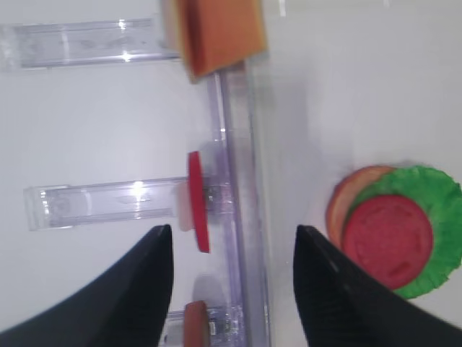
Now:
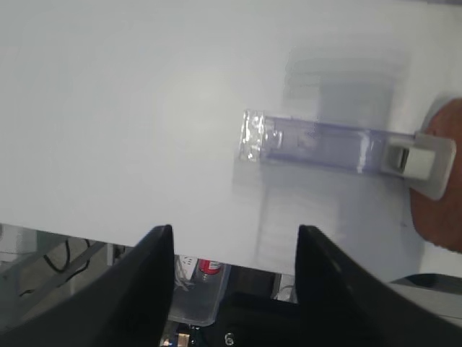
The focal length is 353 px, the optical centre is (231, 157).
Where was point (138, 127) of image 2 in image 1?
out of view
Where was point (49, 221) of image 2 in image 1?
out of view
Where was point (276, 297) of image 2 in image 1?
out of view
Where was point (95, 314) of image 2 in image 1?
on the gripper
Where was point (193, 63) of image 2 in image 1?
out of view
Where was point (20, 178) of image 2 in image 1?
out of view
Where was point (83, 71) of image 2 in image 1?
out of view
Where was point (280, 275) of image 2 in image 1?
out of view
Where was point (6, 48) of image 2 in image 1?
out of view
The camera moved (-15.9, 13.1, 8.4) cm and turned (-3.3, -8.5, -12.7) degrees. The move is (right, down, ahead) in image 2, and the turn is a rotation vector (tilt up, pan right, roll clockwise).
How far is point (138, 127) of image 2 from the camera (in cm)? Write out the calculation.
Same point in image 1: out of view, so can't triangulate
Depth: about 28.8 cm
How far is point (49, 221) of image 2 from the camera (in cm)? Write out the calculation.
Same point in image 1: out of view, so can't triangulate
Depth: about 31.0 cm
